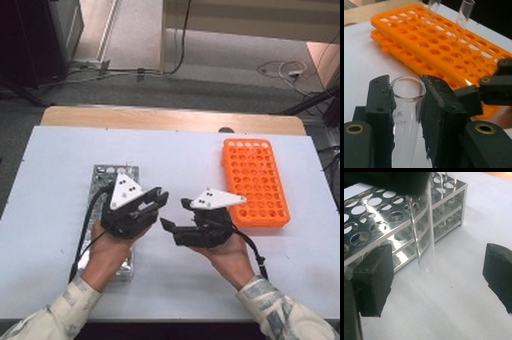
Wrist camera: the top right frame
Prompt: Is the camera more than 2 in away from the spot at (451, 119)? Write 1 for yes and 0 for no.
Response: 1

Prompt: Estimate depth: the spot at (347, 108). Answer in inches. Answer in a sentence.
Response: In this image, the depth of the spot at (347, 108) is roughly 11 in.

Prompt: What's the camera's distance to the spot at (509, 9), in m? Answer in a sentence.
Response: The distance from the camera to the spot at (509, 9) is 1.05 m.

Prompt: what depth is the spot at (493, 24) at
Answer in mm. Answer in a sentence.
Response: In this image, the depth of the spot at (493, 24) is roughly 1131 mm.

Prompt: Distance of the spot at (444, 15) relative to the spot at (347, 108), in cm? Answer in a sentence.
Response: The distance of the spot at (347, 108) from the spot at (444, 15) is about 37 cm.

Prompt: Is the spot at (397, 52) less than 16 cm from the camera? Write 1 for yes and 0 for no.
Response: 0

